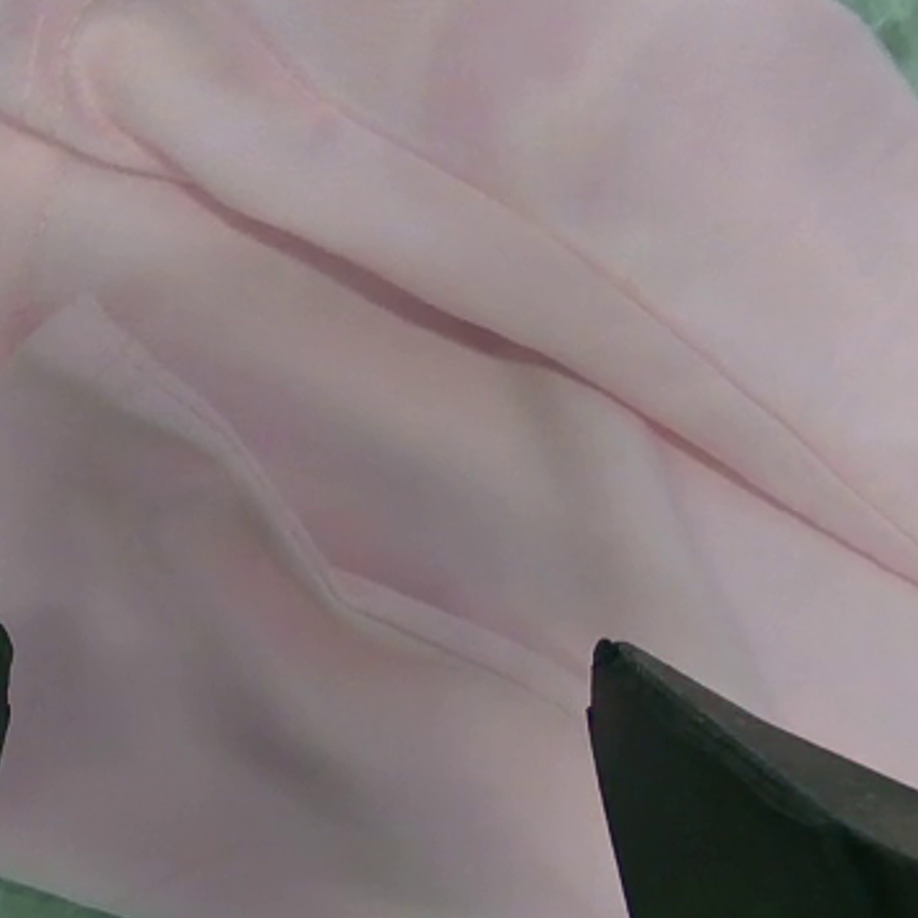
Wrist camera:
end effector tip to the pink cloth at column 400, row 310 distance	9 centimeters
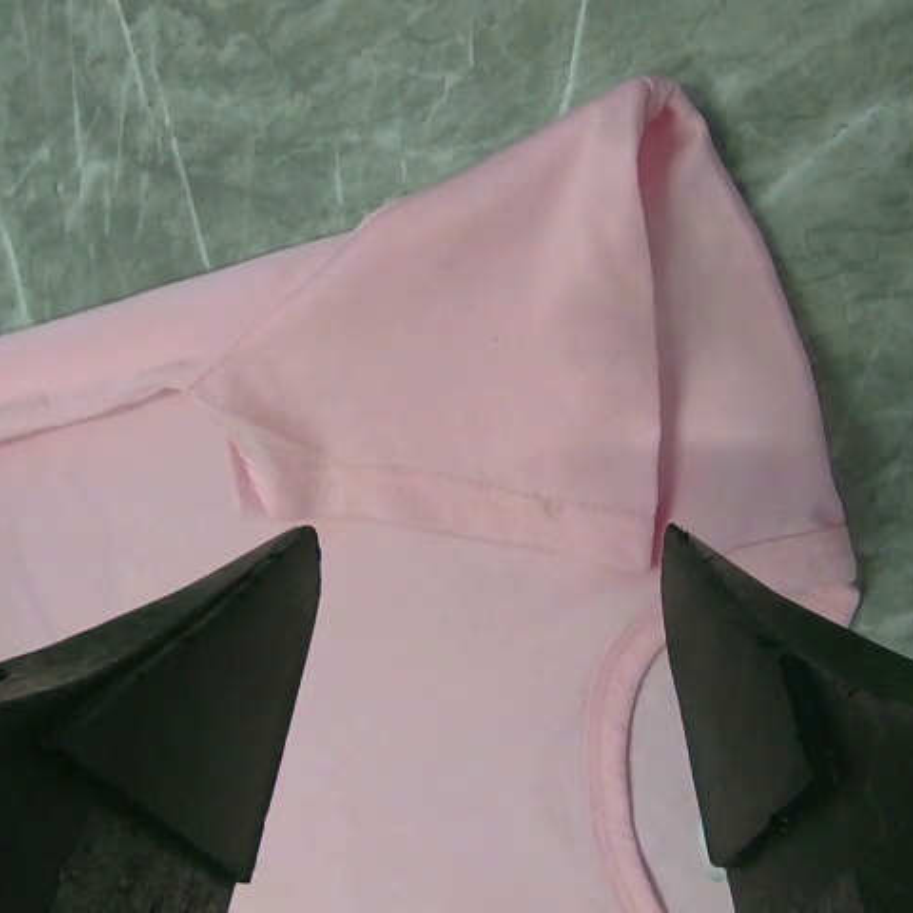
end effector tip to the pink cloth at column 543, row 366 distance	9 centimeters
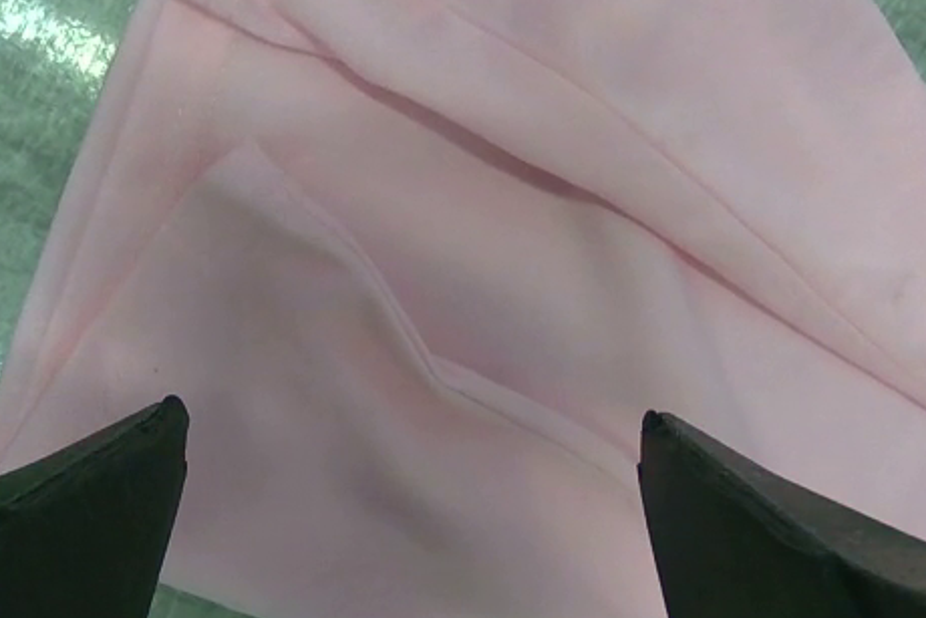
end effector tip to the pink cloth at column 492, row 153 distance	9 centimeters
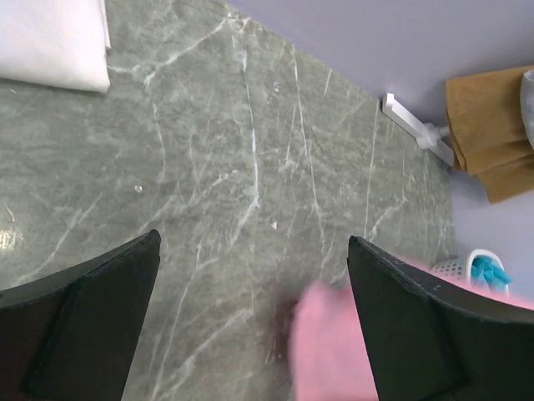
end effector tip to the cloth at column 54, row 39 distance	25 centimeters
